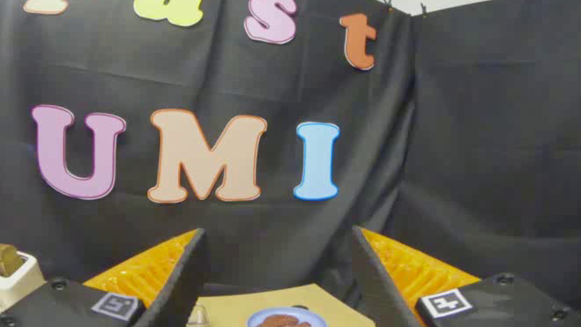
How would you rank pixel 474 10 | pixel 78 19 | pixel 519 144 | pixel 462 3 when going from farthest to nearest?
pixel 462 3, pixel 474 10, pixel 519 144, pixel 78 19

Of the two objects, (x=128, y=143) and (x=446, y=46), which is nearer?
(x=128, y=143)

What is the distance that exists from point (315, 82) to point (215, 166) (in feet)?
1.59

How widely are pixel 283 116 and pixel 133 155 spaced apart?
0.48 metres

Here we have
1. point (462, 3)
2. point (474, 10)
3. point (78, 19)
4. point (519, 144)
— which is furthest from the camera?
point (462, 3)

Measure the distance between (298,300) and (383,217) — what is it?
562 mm

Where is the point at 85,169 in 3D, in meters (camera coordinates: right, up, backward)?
(-0.553, -0.044, -0.648)

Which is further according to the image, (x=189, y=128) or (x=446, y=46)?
(x=446, y=46)

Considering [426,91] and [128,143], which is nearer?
[128,143]

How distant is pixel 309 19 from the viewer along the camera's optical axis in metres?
0.95

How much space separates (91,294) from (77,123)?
76.9cm

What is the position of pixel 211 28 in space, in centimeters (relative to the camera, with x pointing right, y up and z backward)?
(-24.8, 46.7, -77.3)

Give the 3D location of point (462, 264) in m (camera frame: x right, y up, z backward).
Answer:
(0.639, -0.471, -0.895)

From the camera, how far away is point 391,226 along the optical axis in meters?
1.16

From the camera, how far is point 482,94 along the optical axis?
981 mm

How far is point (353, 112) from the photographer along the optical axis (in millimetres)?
1072

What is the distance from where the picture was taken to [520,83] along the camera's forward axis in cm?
84.9

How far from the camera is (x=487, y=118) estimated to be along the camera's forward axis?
0.95 m

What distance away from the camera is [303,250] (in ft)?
3.16

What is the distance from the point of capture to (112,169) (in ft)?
2.23

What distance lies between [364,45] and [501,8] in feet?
2.50

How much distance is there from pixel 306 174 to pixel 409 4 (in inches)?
54.13

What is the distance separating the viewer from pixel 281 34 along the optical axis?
904 millimetres
